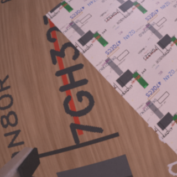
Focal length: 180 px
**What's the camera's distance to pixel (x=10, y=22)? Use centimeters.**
Approximately 17.8 cm.

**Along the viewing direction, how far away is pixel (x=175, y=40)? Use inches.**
Approximately 5.9 in.

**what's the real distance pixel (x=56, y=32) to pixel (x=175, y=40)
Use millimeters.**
Approximately 113 mm.

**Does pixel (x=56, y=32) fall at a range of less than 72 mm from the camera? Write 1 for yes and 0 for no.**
0

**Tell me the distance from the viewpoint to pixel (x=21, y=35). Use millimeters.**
Approximately 173 mm.

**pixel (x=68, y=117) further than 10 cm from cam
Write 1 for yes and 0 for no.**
1

